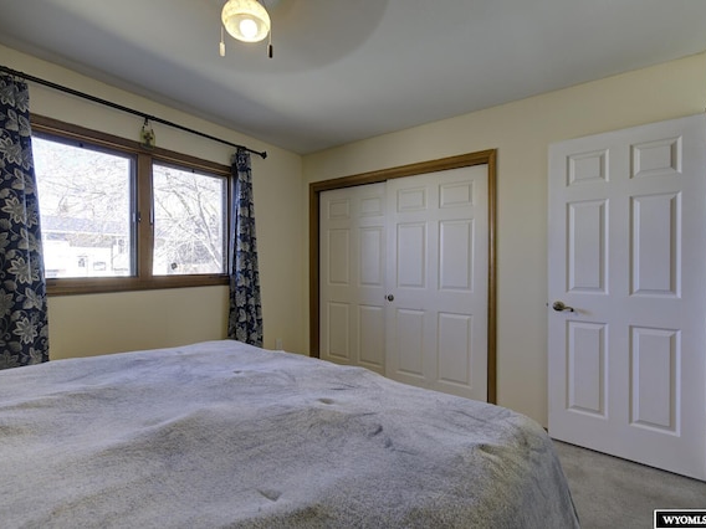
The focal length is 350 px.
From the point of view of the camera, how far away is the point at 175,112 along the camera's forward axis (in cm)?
271

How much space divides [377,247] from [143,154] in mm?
2074

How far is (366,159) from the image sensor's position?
3420 mm

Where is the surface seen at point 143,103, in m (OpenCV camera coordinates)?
(-1.51, -1.16, 2.51)

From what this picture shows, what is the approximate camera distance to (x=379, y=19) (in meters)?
1.74

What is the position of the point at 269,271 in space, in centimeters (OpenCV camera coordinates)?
(-84, 7, 349)

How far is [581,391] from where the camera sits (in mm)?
2322

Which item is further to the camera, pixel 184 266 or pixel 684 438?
pixel 184 266

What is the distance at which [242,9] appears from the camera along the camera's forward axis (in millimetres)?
1400

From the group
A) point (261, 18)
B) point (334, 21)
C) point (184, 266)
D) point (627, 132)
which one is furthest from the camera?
point (184, 266)

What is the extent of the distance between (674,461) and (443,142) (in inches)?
100

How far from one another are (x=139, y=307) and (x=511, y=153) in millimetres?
2924

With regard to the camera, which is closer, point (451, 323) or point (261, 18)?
point (261, 18)

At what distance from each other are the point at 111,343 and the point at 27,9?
1.87 meters

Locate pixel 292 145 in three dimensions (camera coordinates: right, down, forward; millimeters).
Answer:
(-617, -1206, 3585)

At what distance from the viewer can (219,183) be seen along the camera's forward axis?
312 cm

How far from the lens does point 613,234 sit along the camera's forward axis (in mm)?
2224

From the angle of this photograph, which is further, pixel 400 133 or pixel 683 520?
pixel 400 133

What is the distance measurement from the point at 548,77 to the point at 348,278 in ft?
7.50

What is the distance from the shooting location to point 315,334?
149 inches

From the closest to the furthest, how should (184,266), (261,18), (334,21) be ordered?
(261,18)
(334,21)
(184,266)

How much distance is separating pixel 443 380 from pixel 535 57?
2.39 metres

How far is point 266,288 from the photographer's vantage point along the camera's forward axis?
3467 mm
